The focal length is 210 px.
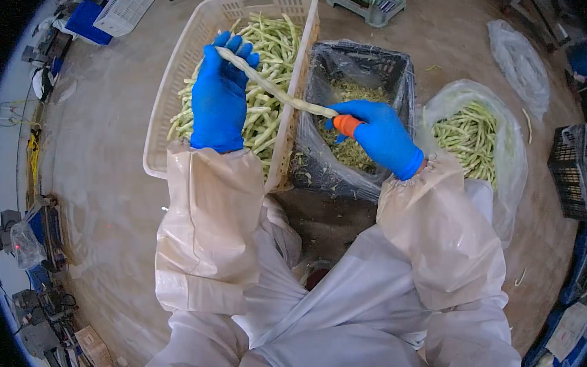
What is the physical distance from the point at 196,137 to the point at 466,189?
0.400 meters

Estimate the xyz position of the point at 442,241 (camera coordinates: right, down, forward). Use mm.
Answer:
(191, 74, 218)

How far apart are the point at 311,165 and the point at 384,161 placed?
0.266m

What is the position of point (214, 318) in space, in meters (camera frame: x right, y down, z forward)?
(-0.102, 0.168, 0.214)

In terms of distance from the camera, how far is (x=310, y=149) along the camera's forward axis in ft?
1.633

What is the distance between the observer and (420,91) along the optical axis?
64.7cm

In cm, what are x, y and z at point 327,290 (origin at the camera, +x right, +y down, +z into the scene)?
(6.1, 19.8, 35.6)

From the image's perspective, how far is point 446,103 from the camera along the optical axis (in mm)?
545

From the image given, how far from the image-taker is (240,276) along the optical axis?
0.265 metres

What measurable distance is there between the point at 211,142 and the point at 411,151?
234mm

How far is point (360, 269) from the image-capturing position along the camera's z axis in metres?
0.358

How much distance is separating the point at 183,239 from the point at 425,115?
2.405 ft

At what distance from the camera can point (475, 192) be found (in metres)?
0.261

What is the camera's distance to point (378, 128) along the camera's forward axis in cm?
23.8

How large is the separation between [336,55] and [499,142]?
0.603 meters

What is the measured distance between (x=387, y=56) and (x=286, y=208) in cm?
57.6

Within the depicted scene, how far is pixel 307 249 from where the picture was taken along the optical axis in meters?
0.716

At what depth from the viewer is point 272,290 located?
0.361 metres

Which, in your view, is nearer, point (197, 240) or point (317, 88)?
point (197, 240)
